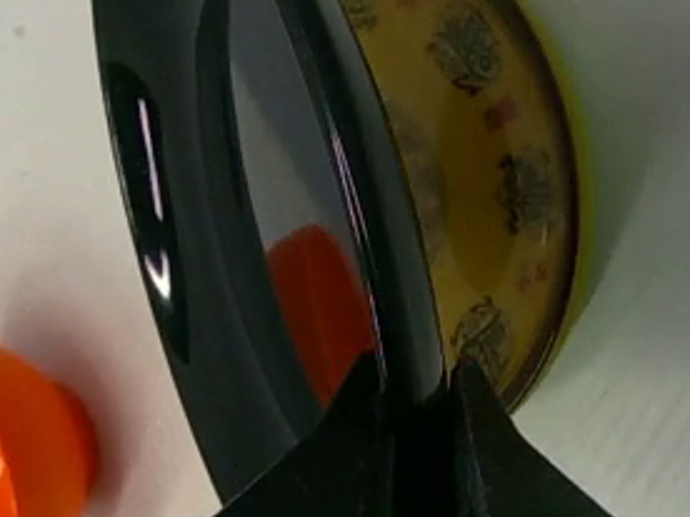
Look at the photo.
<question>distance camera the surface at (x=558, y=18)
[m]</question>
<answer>0.236</answer>
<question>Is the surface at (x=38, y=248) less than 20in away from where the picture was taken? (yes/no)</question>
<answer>Yes.</answer>
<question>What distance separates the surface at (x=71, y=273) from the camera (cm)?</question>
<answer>38.3</answer>
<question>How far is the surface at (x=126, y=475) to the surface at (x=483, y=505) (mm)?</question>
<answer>312</answer>
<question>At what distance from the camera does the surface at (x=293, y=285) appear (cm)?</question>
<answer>18.8</answer>
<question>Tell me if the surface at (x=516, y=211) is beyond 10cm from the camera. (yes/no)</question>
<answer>Yes.</answer>
